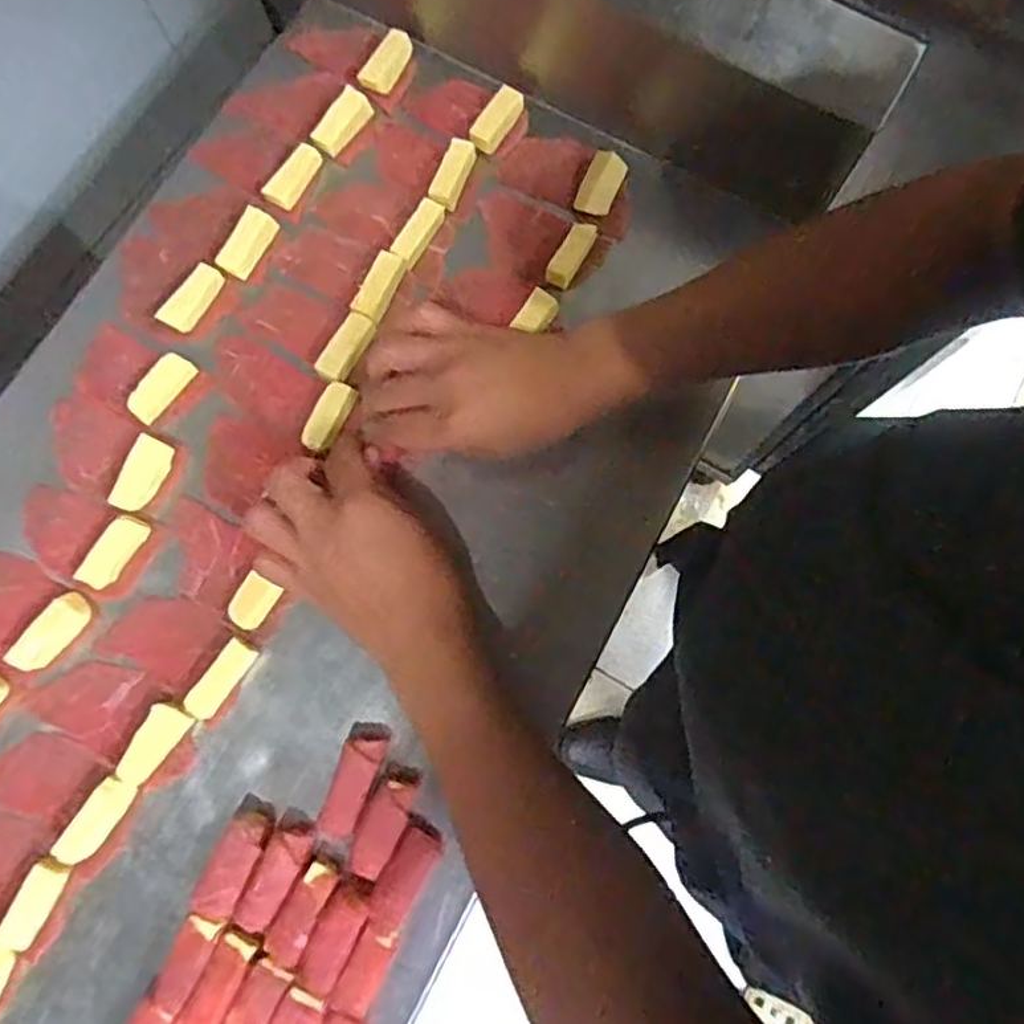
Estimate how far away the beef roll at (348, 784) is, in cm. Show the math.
Edge pixels: (375, 725), (331, 843)
True size ≈ 7.4 cm
Size in pixels = √((375 − 331)² + (843 − 725)²) = 126 px
Focal length ≈ 770 px
Depth = focal length × true size / size in pixels = 770 × 7.4 / 126 = 45.2 cm
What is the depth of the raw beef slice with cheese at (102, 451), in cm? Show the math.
Edge pixels: (116, 408), (69, 485)
True size ≈ 5.8 cm
Size in pixels = √((116 − 69)² + (485 − 408)²) = 90 px
Depth = focal length × true size / size in pixels = 770 × 5.8 / 90 = 49.6 cm
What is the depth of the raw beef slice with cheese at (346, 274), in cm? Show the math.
Edge pixels: (286, 243), (393, 296)
True size ≈ 8.3 cm
Size in pixels = √((393 − 286)² + (296 − 243)²) = 119 px
Depth = focal length × true size / size in pixels = 770 × 8.3 / 119 = 53.7 cm
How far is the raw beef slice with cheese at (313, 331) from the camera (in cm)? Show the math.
Edge pixels: (256, 294), (362, 356)
True size ≈ 8.3 cm
Size in pixels = √((362 − 256)² + (356 − 294)²) = 123 px
Depth = focal length × true size / size in pixels = 770 × 8.3 / 123 = 52.0 cm
